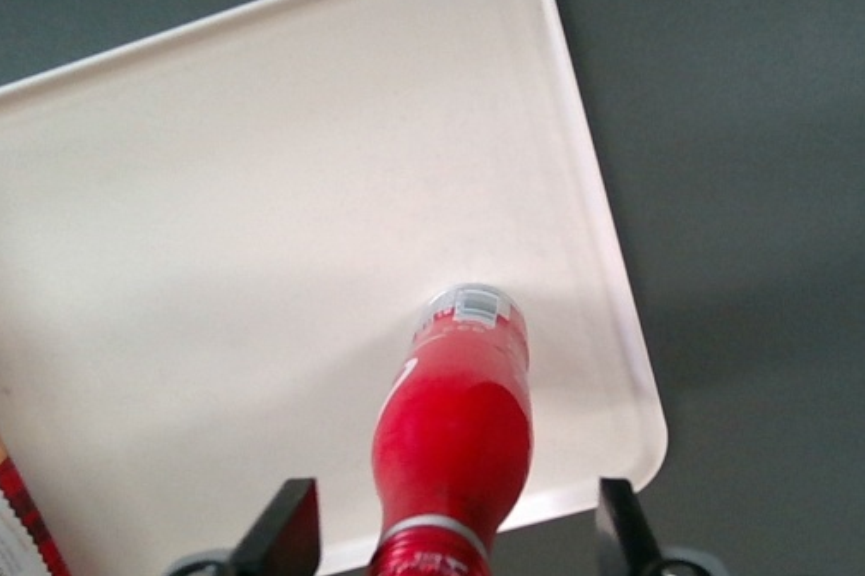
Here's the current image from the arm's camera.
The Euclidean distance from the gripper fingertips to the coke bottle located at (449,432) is 20 millimeters.
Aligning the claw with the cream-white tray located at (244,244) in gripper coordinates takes 103 millimeters left and 50 millimeters up.
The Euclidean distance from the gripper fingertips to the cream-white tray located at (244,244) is 189 millimeters.
